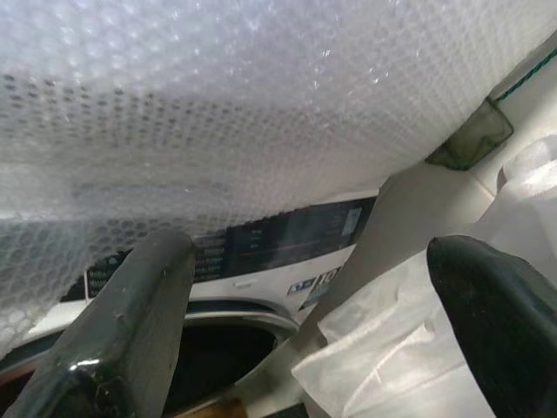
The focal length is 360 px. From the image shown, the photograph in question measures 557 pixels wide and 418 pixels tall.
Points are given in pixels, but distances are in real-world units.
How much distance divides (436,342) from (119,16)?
412 millimetres

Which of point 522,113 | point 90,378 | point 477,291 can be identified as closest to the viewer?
point 90,378

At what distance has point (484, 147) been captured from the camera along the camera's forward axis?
0.43 m

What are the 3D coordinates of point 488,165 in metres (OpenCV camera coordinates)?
(0.259, -0.055, 0.441)

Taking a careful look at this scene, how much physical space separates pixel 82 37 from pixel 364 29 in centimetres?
13.6

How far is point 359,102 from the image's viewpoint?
0.23m

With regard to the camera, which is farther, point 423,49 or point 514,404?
point 423,49

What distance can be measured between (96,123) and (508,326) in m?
0.19

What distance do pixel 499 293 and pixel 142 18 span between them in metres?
0.16

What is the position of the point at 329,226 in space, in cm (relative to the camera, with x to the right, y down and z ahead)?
(5.6, 2.2, 42.9)

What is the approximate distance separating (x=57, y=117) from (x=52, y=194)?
59mm

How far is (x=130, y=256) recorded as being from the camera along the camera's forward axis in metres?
0.08

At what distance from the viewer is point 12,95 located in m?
0.15

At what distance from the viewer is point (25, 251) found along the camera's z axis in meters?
0.22

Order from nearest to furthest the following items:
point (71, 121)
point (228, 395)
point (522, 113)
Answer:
1. point (71, 121)
2. point (522, 113)
3. point (228, 395)

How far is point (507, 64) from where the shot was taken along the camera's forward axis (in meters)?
0.28

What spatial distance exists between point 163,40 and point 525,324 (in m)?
0.16

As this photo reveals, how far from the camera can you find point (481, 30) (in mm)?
229

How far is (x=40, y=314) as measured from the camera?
253 mm

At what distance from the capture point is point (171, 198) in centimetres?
25.1

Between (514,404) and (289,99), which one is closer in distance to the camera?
(514,404)

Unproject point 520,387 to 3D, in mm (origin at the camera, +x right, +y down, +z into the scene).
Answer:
(45, 34, 66)
